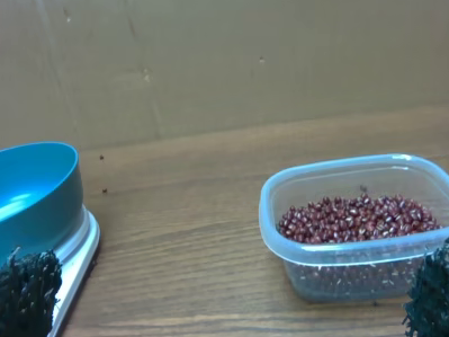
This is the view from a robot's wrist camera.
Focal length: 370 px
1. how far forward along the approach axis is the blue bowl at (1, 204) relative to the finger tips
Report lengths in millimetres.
272
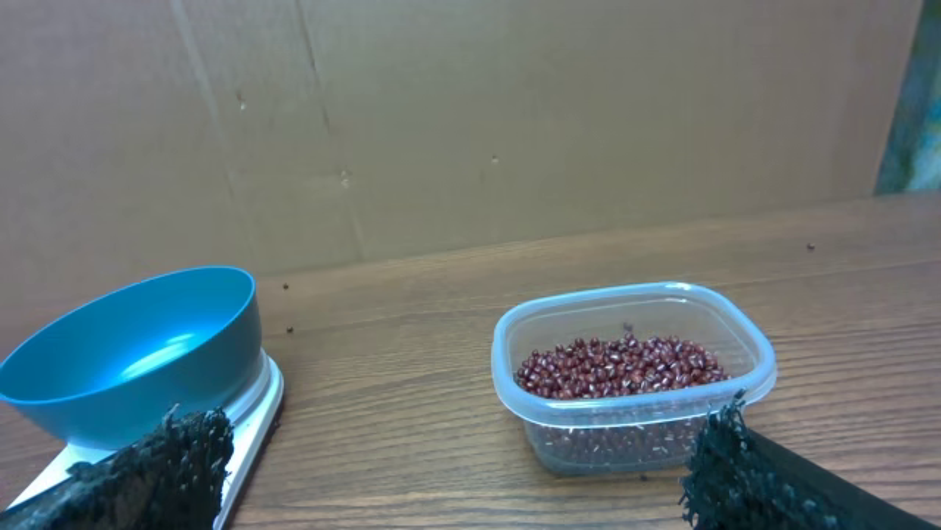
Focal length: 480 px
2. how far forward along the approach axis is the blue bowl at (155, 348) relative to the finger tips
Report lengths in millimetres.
272
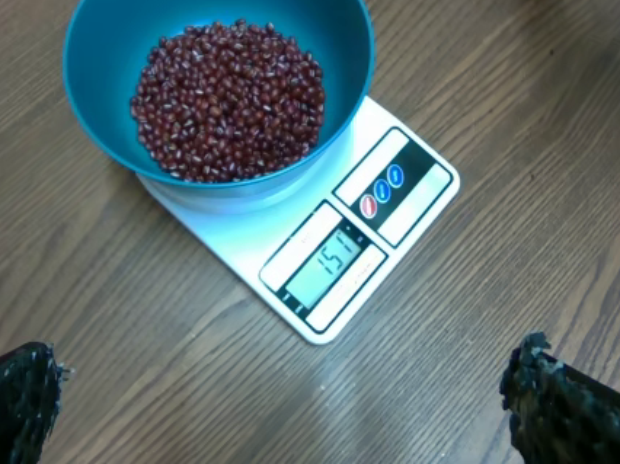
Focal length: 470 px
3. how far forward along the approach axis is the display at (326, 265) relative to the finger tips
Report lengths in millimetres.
181
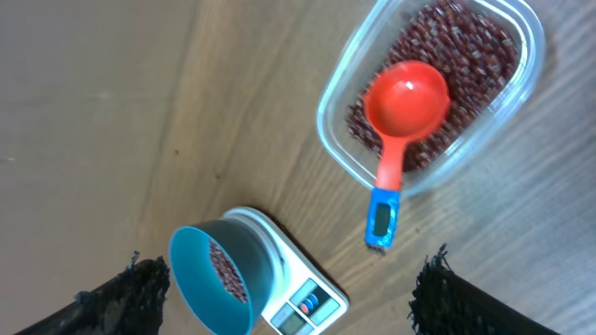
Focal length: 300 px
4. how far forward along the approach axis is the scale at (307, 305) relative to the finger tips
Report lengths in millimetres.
229
